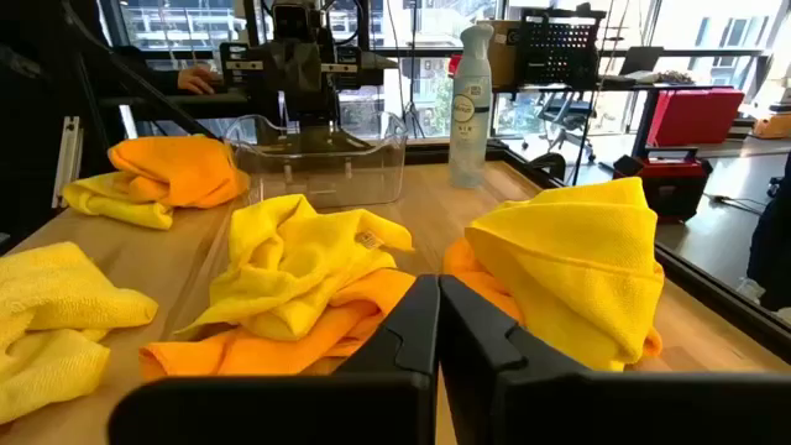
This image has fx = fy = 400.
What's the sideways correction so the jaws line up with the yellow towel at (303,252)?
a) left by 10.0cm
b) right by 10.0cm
a) left by 10.0cm
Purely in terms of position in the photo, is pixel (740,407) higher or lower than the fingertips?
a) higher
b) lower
b) lower
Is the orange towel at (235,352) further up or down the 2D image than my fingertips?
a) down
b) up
a) down
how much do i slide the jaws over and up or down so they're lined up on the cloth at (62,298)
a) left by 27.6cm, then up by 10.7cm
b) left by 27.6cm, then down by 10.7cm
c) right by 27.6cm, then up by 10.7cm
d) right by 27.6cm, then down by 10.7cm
b) left by 27.6cm, then down by 10.7cm
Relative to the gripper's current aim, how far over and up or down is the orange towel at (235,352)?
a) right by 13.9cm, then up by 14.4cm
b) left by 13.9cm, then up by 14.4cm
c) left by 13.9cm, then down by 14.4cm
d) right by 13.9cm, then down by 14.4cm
c) left by 13.9cm, then down by 14.4cm
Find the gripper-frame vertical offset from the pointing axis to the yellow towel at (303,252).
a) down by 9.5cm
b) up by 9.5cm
a) down by 9.5cm
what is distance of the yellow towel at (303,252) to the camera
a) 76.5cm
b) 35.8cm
b) 35.8cm
